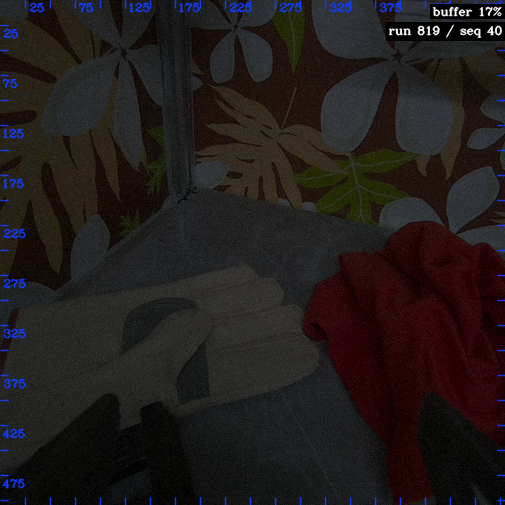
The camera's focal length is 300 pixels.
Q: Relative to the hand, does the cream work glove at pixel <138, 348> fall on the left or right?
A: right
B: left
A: B: left
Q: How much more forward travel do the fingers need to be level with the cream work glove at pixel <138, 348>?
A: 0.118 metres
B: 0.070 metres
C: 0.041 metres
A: A: 0.118 metres
